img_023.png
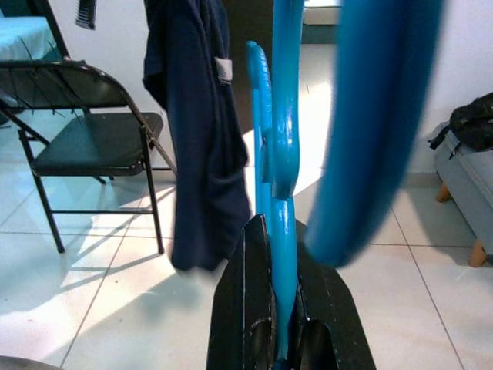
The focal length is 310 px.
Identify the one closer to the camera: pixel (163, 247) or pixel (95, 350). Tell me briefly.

Pixel (95, 350) is closest.

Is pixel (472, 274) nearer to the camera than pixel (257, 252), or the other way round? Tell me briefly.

Pixel (257, 252) is nearer the lens.

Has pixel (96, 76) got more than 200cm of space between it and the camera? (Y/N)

N

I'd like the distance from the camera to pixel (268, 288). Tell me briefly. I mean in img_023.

Roughly 6.9cm from the viewpoint.

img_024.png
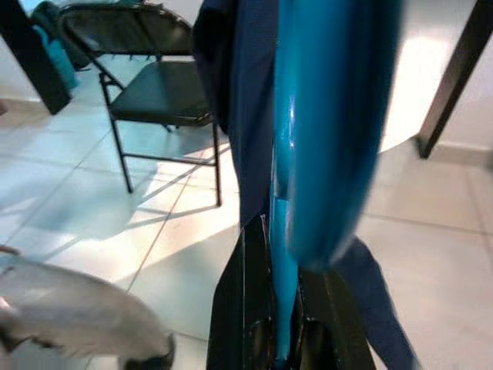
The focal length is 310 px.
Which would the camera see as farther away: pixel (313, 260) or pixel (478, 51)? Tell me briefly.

It would be pixel (478, 51).

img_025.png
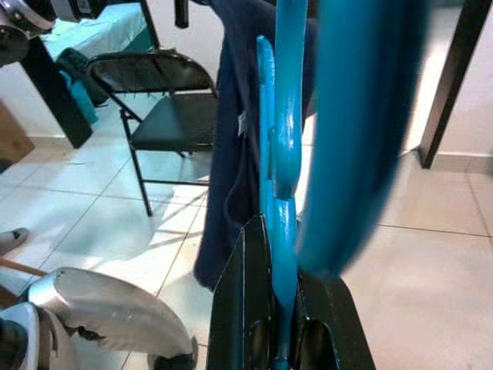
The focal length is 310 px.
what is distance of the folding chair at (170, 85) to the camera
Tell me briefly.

Roughly 99.7cm.

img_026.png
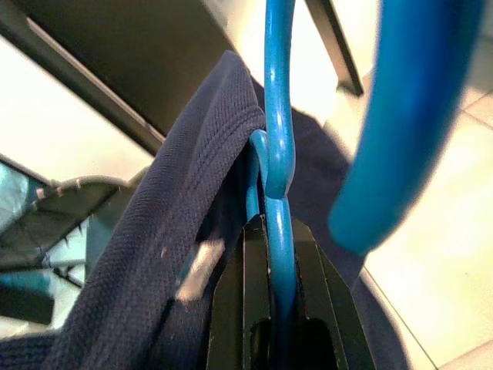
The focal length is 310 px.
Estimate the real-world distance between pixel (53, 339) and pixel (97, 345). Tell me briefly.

The distance is about 1.0cm.

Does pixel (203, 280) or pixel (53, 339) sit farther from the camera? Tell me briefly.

That would be pixel (203, 280).

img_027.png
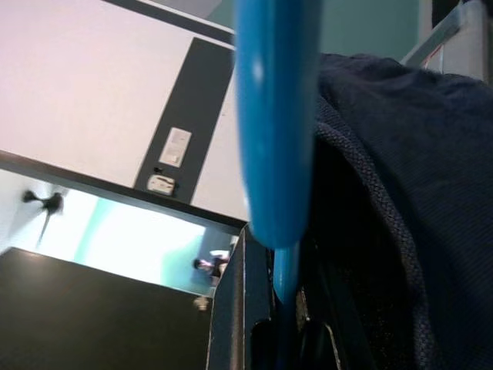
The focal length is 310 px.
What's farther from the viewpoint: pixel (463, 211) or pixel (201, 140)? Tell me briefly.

That's pixel (201, 140).

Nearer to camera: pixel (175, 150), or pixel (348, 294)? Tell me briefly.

That would be pixel (348, 294).

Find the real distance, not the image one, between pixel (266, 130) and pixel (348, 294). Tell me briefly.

Roughly 4.4cm.

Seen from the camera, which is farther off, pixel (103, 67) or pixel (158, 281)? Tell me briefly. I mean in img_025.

That would be pixel (158, 281).

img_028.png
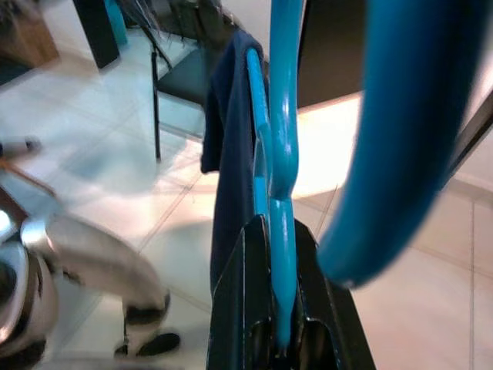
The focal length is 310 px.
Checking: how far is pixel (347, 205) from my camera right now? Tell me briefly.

Close to 6.5cm.

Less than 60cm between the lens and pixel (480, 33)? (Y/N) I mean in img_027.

N

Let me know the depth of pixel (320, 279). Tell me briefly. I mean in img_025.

About 7.0cm.

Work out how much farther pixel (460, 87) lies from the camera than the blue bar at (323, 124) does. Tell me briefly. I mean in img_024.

The gap is 92.3cm.

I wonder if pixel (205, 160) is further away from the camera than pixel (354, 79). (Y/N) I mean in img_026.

N

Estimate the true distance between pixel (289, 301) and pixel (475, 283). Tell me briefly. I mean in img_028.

It's about 118.6cm.

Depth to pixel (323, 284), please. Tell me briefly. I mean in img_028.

Its depth is about 7.1cm.

